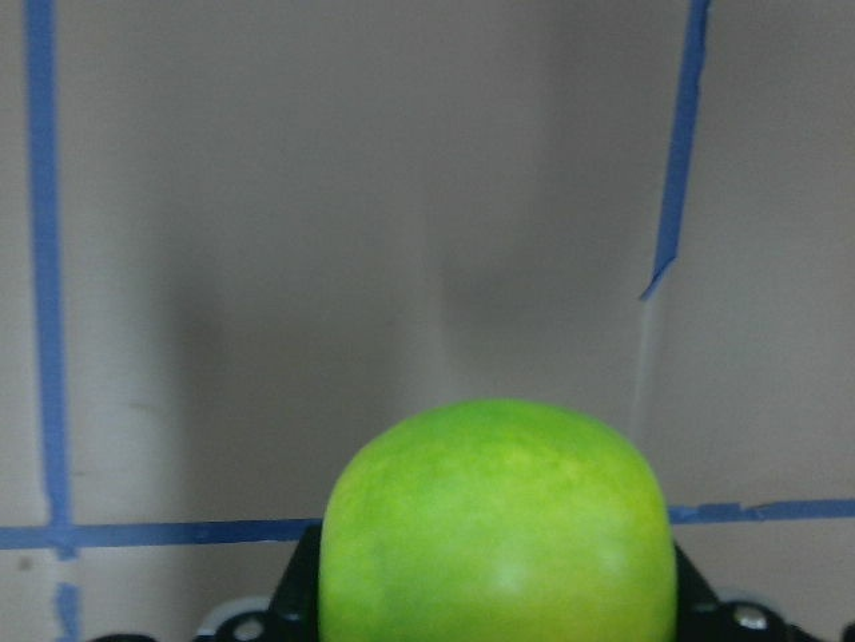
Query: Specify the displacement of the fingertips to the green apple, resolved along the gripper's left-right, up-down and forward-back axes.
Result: Right: 1 mm / up: 19 mm / back: 28 mm.
